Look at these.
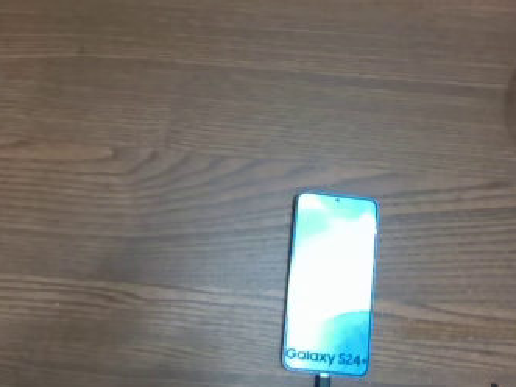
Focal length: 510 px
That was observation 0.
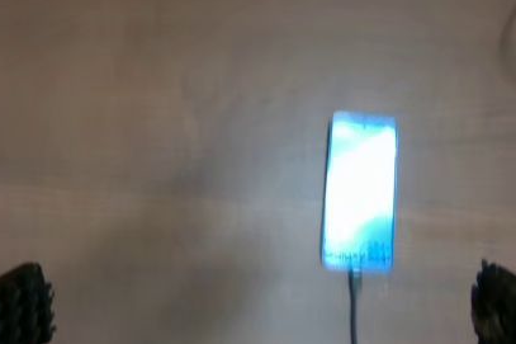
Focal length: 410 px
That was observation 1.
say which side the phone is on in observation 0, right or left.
right
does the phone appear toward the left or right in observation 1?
right
